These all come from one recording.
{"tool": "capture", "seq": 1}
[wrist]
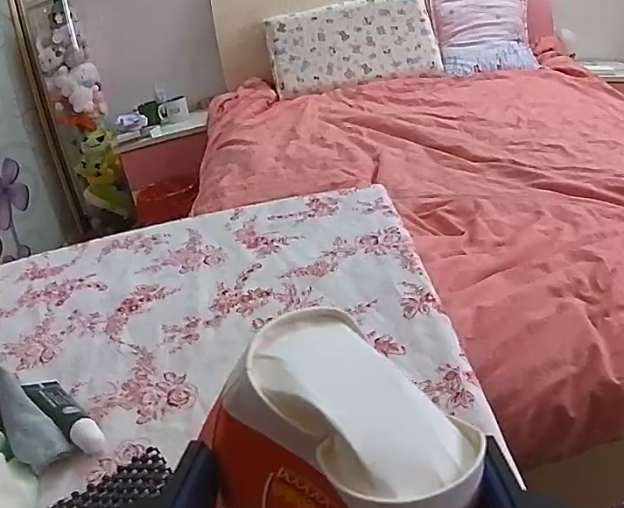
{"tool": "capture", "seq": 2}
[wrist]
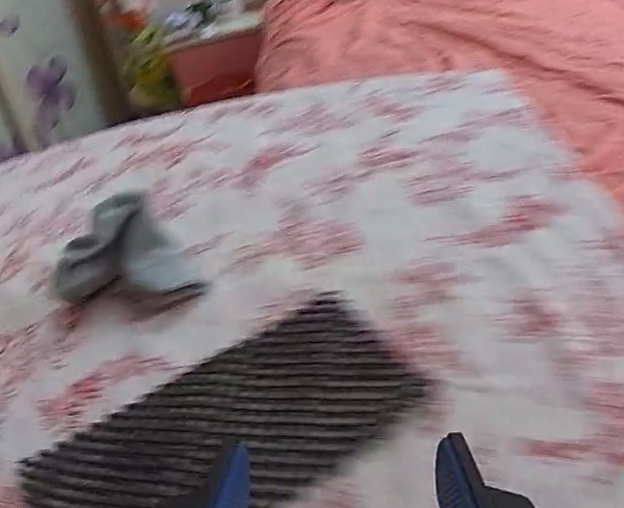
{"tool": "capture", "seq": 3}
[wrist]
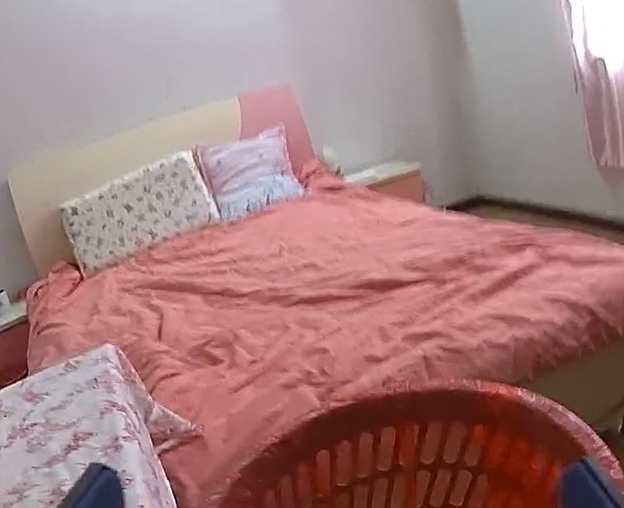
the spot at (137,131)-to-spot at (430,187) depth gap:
0.8 meters
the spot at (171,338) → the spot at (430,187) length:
2.3 meters
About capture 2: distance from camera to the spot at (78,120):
2.1 meters
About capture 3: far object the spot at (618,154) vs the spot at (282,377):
the spot at (618,154)
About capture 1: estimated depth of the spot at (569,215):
0.9 meters
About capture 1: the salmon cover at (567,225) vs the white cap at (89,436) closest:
the white cap
